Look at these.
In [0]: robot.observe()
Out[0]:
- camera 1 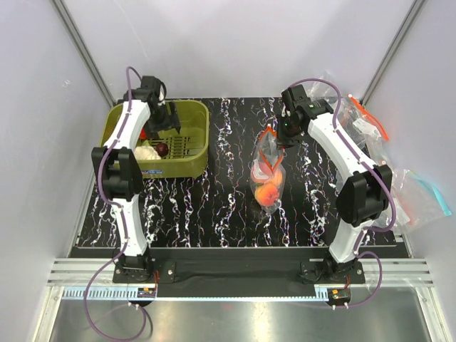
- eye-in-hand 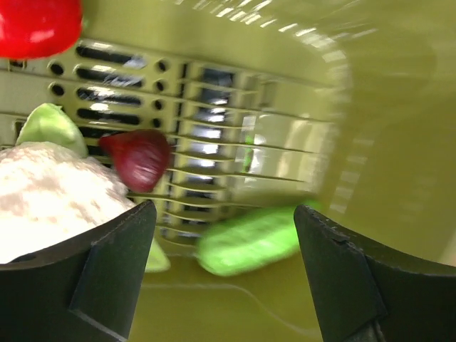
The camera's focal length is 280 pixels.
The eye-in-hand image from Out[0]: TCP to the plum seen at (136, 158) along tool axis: 6.2 cm
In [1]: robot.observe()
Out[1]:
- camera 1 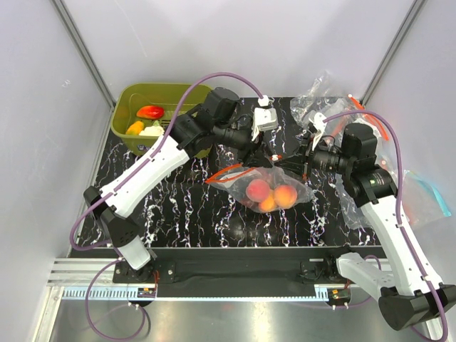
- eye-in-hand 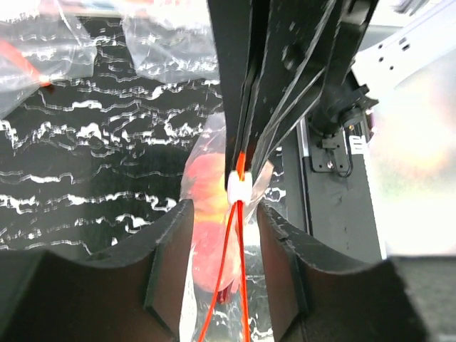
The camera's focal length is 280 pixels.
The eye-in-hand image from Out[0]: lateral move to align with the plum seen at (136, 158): left: 6.8 cm
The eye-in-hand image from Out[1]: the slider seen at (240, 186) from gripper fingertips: 2.1 cm
